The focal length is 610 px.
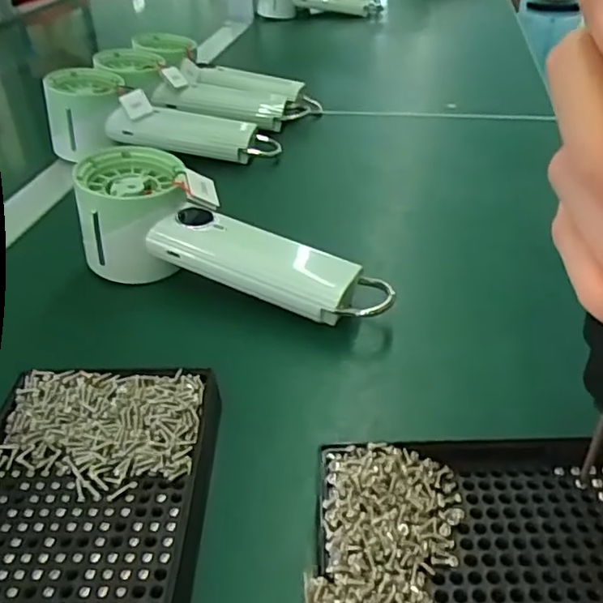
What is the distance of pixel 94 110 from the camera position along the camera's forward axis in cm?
48.8

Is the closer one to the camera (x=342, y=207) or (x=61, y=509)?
(x=61, y=509)

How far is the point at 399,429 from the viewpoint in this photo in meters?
0.277

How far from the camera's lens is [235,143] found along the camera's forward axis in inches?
19.86

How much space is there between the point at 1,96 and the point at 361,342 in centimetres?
80.4

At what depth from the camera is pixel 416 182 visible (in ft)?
1.545

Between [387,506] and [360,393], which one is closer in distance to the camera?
[387,506]

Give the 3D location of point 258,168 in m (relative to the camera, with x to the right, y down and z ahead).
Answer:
(-0.035, -0.110, 0.502)

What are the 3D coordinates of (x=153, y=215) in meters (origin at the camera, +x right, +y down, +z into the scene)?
(-0.084, -0.049, 0.345)

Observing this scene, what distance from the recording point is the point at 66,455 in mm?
244

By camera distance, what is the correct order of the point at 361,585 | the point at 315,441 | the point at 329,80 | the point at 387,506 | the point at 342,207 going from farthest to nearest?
the point at 329,80, the point at 342,207, the point at 315,441, the point at 387,506, the point at 361,585

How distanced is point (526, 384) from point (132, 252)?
0.226 meters

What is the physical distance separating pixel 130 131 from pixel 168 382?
298 mm

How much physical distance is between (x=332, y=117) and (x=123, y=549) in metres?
0.475

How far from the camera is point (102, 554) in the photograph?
0.212 metres

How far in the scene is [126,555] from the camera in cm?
21.2

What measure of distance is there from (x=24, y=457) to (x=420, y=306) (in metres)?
0.214

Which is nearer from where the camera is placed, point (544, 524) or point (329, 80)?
point (544, 524)

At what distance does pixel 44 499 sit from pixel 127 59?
452 millimetres

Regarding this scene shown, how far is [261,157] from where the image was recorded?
0.503 m

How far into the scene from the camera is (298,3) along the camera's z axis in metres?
0.921

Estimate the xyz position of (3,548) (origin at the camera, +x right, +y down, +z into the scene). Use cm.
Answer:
(-10.6, 8.8, 21.5)

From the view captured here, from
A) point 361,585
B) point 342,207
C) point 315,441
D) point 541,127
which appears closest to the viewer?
point 361,585
